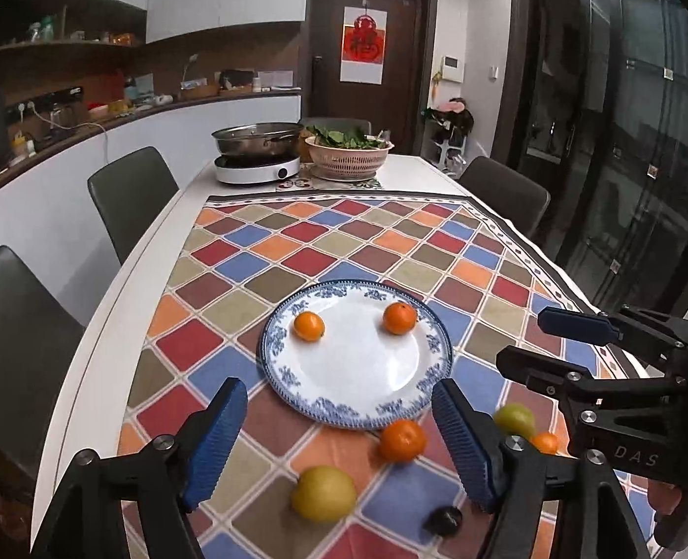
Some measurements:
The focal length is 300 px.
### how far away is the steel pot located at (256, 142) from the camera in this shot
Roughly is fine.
70 cm

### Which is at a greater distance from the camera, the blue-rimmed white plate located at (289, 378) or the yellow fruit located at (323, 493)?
The blue-rimmed white plate

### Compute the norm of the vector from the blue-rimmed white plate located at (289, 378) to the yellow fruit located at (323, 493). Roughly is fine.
13 cm

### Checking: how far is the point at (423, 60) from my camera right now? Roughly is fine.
184 cm

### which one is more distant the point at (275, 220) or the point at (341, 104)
The point at (341, 104)

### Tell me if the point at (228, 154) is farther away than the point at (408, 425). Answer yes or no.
Yes

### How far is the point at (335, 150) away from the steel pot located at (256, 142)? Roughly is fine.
20 cm

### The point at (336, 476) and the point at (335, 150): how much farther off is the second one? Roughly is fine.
54 cm

